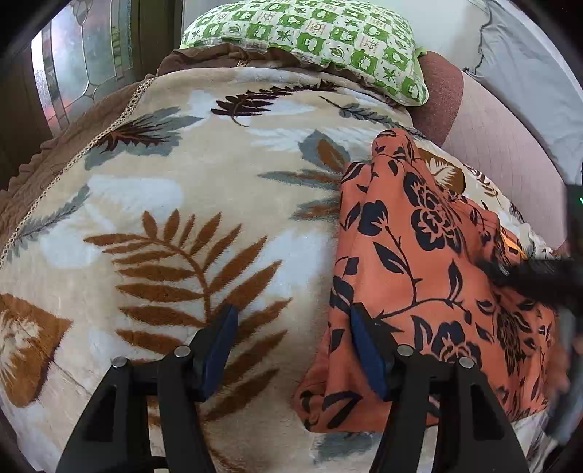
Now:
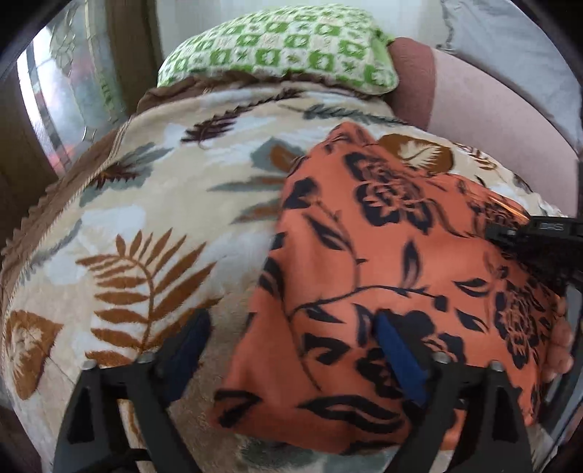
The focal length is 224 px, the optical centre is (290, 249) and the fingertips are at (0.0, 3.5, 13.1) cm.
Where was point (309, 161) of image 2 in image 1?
[379, 175]
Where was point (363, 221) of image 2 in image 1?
[420, 244]
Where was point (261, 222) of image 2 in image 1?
[320, 221]
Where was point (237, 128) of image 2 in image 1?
[274, 110]
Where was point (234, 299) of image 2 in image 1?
[303, 302]
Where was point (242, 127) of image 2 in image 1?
[280, 110]
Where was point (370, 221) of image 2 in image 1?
[423, 246]
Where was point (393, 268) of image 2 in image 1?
[443, 283]
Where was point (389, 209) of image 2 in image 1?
[436, 235]
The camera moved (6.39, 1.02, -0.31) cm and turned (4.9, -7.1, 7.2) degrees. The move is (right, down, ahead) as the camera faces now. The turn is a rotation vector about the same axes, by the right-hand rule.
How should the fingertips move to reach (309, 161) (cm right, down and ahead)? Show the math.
Same point in image 1: (379, 175)
Lens distortion: too large to triangulate
Estimated depth ≈ 14.6 cm
Right of the camera ≈ 1.3 cm
Down from the camera ≈ -6.1 cm
From the fingertips = (right, down, depth) - fingertips = (1.3, -6.1, 14.6) - (0.0, 3.5, 13.1) = (1.3, -9.6, 1.5) cm
Between the fingers? no
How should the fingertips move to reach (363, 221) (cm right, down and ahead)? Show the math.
Same point in image 1: (420, 244)
Lens distortion: too large to triangulate
Estimated depth ≈ 12.5 cm
Right of the camera ≈ 4.3 cm
Down from the camera ≈ -1.6 cm
From the fingertips = (right, down, depth) - fingertips = (4.3, -1.6, 12.5) - (0.0, 3.5, 13.1) = (4.3, -5.1, -0.6) cm
Between the fingers? no
